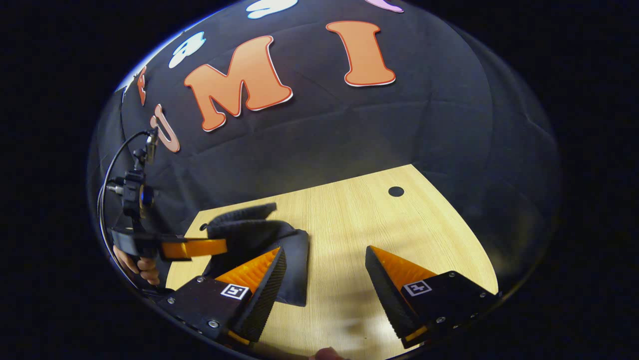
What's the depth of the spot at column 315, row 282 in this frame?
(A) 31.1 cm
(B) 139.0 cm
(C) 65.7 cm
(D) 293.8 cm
(A)

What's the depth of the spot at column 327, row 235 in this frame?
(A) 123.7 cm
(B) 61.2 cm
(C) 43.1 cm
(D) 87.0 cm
(C)

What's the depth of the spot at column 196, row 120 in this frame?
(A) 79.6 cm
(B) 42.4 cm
(B)

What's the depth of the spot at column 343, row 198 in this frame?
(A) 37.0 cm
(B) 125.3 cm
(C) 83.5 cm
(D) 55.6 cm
(D)

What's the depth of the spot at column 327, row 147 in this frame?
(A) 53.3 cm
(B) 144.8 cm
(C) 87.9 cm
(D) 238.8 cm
(A)

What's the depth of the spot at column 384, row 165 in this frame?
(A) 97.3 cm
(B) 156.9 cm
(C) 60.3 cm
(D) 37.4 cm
(C)

